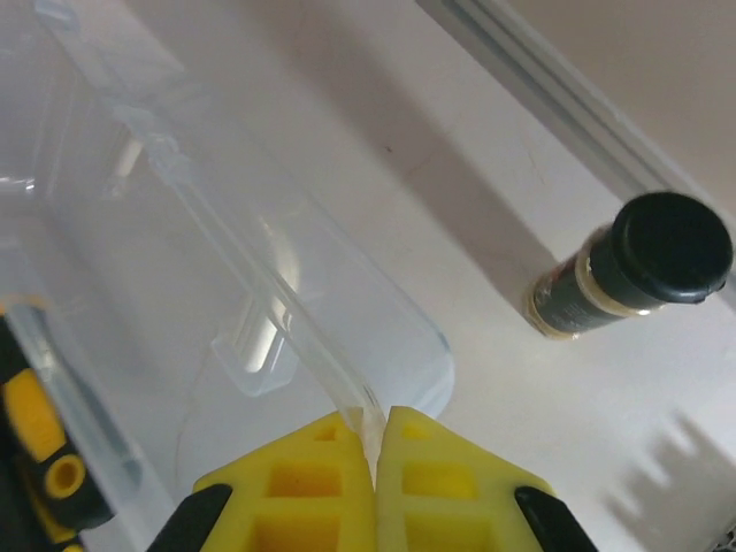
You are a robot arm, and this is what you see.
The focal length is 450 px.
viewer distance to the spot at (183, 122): 29.8 cm
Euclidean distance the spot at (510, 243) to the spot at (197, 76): 24.3 cm
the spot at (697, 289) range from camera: 14.6 cm
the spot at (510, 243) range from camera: 26.7 cm
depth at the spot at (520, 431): 23.6 cm
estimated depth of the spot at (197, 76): 31.7 cm
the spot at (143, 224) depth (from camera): 28.2 cm
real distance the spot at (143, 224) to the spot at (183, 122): 7.4 cm
